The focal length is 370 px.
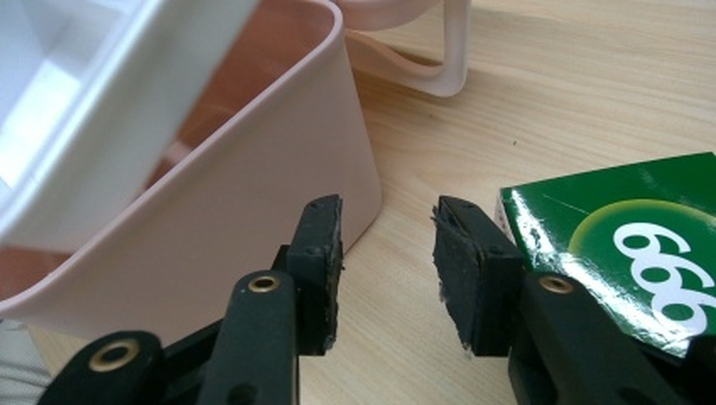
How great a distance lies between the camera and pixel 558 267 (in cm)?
12.0

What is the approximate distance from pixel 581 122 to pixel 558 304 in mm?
226

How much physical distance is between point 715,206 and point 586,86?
0.173 m

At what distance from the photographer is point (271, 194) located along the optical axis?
148 millimetres

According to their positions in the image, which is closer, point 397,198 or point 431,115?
point 397,198

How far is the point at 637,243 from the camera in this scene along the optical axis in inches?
4.62

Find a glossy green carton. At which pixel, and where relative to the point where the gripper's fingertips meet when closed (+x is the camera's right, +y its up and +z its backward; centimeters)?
[625,228], offset (8.0, -0.2, -0.9)

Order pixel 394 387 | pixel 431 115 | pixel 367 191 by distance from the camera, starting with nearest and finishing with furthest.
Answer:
pixel 394 387
pixel 367 191
pixel 431 115

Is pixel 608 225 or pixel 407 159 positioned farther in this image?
pixel 407 159

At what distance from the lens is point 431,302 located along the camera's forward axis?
199 millimetres

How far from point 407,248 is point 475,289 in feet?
0.477

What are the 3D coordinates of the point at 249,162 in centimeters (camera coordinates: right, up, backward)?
(-3.9, 1.4, -13.1)

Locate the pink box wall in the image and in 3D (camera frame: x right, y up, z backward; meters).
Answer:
(254,194), at (-0.039, 0.003, -0.140)

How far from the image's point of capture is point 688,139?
0.220 m

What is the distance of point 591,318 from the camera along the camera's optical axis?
0.198 ft

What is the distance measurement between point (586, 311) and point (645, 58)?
11.41 inches

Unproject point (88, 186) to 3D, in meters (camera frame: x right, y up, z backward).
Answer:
(-0.075, 0.004, -0.102)

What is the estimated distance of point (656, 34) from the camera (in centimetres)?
27.4

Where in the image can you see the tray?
(102,102)

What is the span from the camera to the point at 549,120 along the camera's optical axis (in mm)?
251
